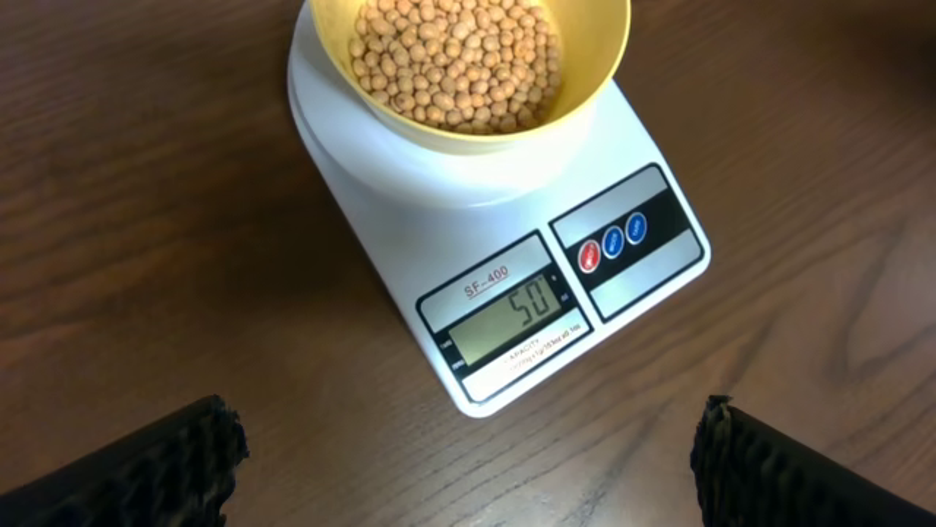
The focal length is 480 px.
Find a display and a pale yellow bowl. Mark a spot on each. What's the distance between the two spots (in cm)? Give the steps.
Display: at (528, 305), depth ≈ 22.0 cm
Pale yellow bowl: at (593, 34), depth ≈ 19.6 cm
Difference across the image ≈ 11.7 cm
Depth difference = 22.0 − 19.6 = 2.4 cm
Straight-line distance = √(difference across the image² + depth difference²) = √(11.7² + 2.4²) = 11.9 cm
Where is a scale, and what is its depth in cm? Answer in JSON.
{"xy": [521, 275], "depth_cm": 22.1}
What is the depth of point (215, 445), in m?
0.087
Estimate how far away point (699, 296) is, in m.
0.254
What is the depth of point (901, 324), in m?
0.268
